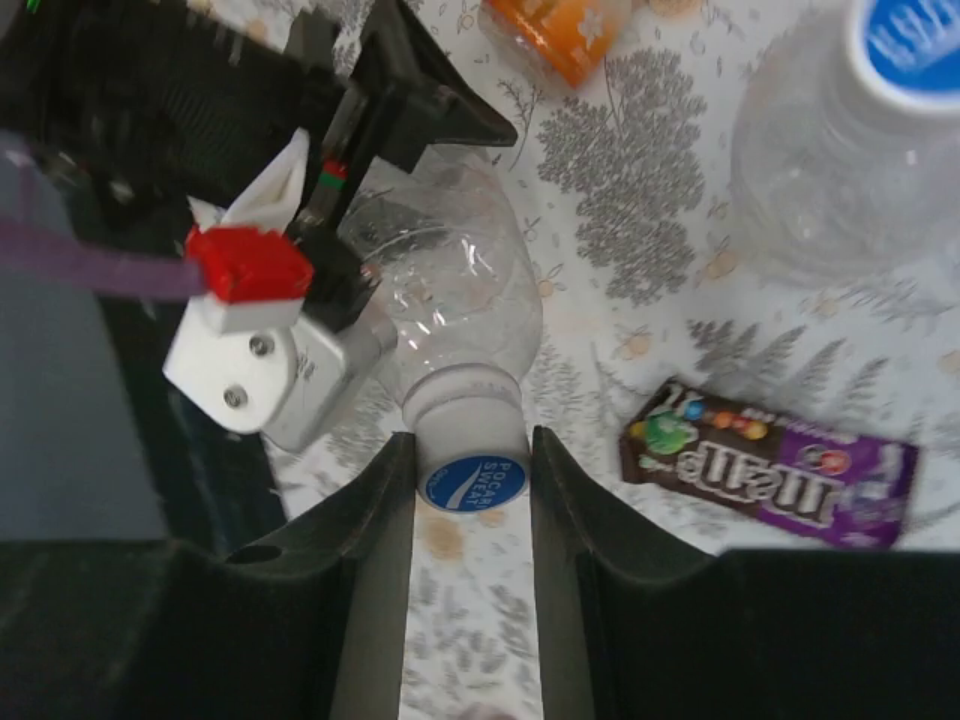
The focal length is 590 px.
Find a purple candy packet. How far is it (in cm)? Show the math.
Location: (815, 480)
Opposite edges: (752, 517), (780, 414)
Apparent size = √((780 - 752)² + (517 - 414)²) = 107 px
Real size ≈ 5.2 cm
Distance = focal length · real size / apparent size = 590 · 5.2 / 107 = 28.7 cm
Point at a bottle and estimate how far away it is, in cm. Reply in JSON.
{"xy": [845, 168], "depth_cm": 12.5}
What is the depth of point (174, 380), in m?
0.151
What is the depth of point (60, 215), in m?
0.491
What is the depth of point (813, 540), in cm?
28.8
